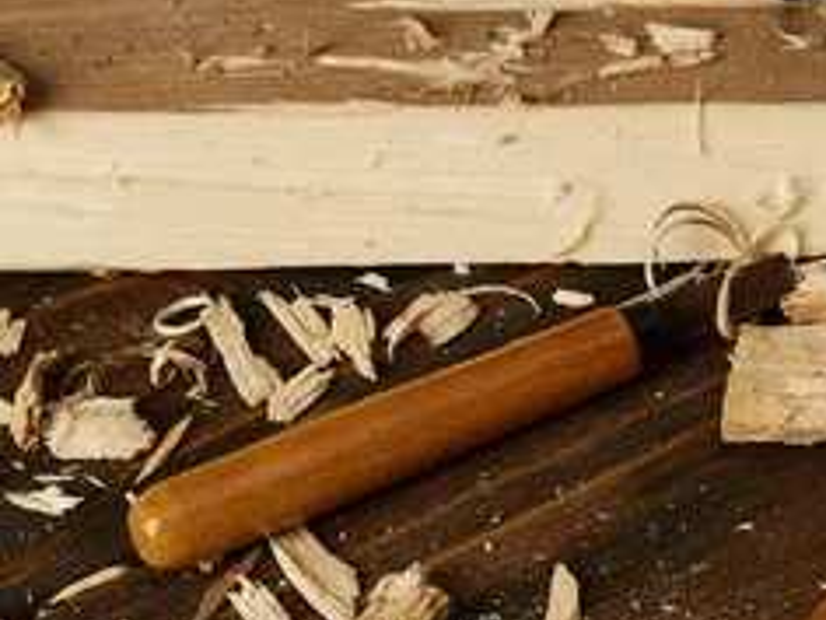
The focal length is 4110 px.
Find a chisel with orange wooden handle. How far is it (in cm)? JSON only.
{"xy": [428, 418], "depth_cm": 100.3}
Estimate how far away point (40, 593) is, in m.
1.00
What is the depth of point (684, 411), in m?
1.03
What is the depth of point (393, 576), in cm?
99.2
